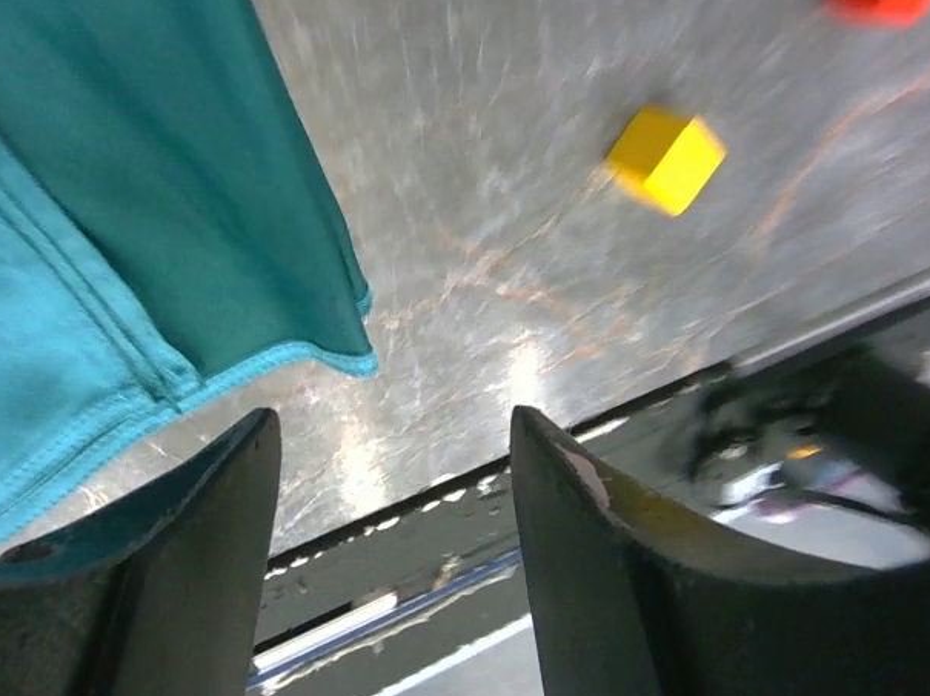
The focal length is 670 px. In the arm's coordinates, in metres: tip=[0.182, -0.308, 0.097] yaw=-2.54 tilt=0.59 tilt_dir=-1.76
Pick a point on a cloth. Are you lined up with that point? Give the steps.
Cloth: at (48, 252)
Going straight down, the gripper lands at: (292, 301)
Error right in the picture ≈ -0.064 m
Error up in the picture ≈ 0.025 m
Picture right, in the arm's axes = (cos(yaw), sin(yaw)) = (cos(-2.54), sin(-2.54)) = (-0.824, -0.566)
Picture up, in the arm's axes = (-sin(yaw), cos(yaw)) = (0.566, -0.824)
Move = error right * picture right + error up * picture up = -0.064 * (-0.824, -0.566) + 0.025 * (0.566, -0.824) = (0.067, 0.016) m
Target = tip + move = (0.182, -0.308) + (0.067, 0.016) = (0.249, -0.292) m
Distance to move = sqrt(0.067^2 + 0.016^2) = 0.069 m
Lined up (within 0.02 m)? 0.069 >= 0.02, so no
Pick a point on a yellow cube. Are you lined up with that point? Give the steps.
Yellow cube: at (669, 152)
Going straight down, the gripper lands at: (292, 301)
Error right in the picture ≈ 0.133 m
Error up in the picture ≈ 0.036 m
Picture right, in the arm's axes = (cos(yaw), sin(yaw)) = (cos(-2.54), sin(-2.54)) = (-0.824, -0.566)
Picture up, in the arm's axes = (-sin(yaw), cos(yaw)) = (0.566, -0.824)
Move = error right * picture right + error up * picture up = 0.133 * (-0.824, -0.566) + 0.036 * (0.566, -0.824) = (-0.089, -0.105) m
Target = tip + move = (0.182, -0.308) + (-0.089, -0.105) = (0.093, -0.413) m
Distance to move = sqrt((-0.089)^2 + (-0.105)^2) = 0.138 m
Lined up (within 0.02 m)? 0.138 >= 0.02, so no
